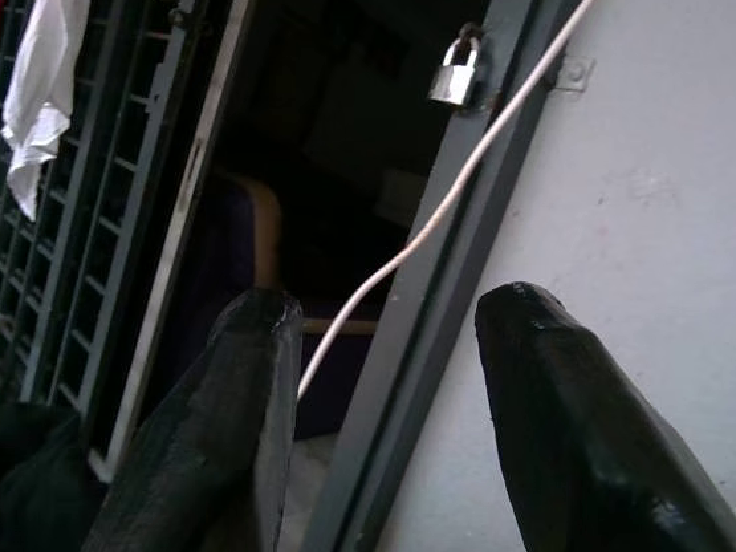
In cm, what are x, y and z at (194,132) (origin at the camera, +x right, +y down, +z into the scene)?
(-40.1, -33.3, 124.3)

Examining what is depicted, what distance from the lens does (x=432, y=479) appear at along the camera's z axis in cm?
70.1

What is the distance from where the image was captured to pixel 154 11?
107.3 cm

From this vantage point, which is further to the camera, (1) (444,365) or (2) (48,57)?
(2) (48,57)

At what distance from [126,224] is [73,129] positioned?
300 millimetres

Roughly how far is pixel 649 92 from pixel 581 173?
0.101 m

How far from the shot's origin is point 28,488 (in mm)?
244

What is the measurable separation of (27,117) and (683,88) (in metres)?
1.280

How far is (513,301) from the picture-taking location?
92 millimetres

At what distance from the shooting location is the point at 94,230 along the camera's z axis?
118.2 cm

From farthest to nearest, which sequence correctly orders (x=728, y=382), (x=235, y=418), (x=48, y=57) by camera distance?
(x=48, y=57) → (x=728, y=382) → (x=235, y=418)

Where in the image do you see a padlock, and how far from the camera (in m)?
(454, 70), 0.600 m

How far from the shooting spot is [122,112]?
3.608ft

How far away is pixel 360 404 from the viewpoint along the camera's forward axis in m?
0.699

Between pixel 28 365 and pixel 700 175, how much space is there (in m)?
1.365

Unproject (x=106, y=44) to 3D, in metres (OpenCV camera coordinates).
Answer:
(-0.527, -0.468, 1.076)

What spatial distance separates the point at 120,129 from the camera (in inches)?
43.73

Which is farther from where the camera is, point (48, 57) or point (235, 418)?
point (48, 57)
